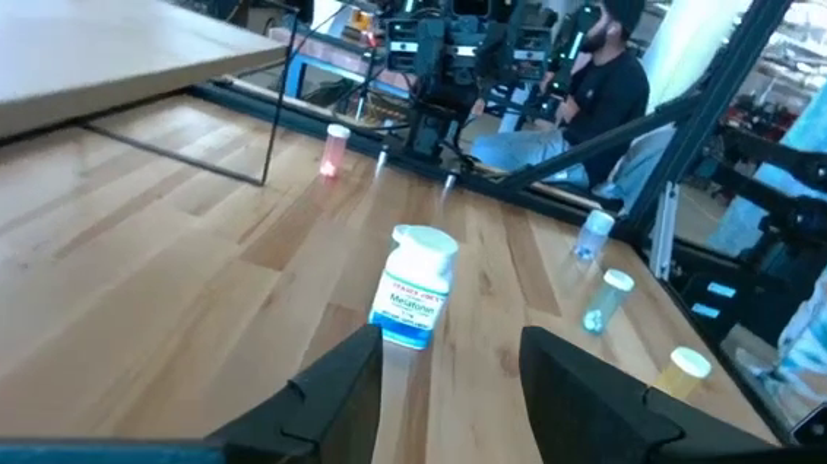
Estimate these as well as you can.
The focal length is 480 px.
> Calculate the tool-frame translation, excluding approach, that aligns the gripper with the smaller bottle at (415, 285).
12mm to the left; 69mm down
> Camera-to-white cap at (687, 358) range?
about 353mm
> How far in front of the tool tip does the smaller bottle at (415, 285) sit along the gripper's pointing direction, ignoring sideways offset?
about 209mm
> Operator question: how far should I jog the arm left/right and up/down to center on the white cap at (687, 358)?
192mm to the right; 130mm down
